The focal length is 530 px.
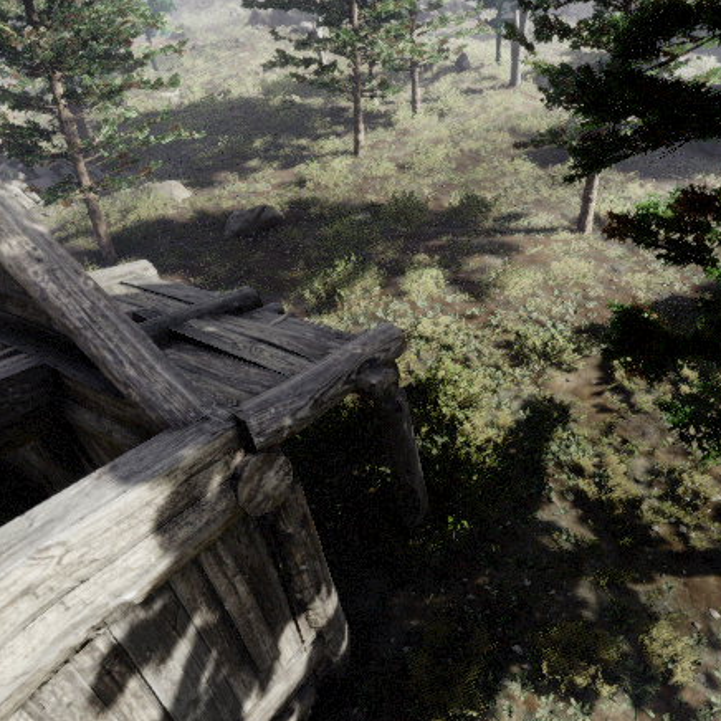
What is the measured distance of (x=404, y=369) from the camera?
34.2ft

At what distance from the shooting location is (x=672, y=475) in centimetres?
821

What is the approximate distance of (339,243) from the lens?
15.4 meters

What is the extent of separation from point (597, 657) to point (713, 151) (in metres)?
20.4

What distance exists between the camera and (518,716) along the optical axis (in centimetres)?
585

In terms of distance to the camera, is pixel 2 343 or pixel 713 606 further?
pixel 713 606

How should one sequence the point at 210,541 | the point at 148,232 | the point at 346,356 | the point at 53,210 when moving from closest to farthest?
the point at 210,541 < the point at 346,356 < the point at 148,232 < the point at 53,210

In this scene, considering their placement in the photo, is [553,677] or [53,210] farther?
[53,210]

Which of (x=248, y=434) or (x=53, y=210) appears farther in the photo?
(x=53, y=210)

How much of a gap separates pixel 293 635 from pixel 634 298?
10546mm

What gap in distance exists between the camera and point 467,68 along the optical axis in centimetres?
2912

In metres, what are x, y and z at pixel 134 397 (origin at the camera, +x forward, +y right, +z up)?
(4.31, -1.76, -0.27)

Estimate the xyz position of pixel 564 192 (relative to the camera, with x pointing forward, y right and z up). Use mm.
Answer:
(17121, 6919, 5705)

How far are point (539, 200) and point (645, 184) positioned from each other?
3.92 m

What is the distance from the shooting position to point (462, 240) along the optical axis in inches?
590

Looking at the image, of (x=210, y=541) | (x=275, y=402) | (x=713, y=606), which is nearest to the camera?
(x=210, y=541)

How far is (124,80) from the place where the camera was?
37.2 feet

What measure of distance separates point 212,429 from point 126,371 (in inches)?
34.6

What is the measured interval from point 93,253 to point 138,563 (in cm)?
1423

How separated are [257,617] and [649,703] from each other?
444 cm

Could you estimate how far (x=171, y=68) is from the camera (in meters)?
36.4

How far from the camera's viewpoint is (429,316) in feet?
38.1

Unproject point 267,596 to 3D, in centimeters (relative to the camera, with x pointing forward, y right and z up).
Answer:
(507, -84, -214)
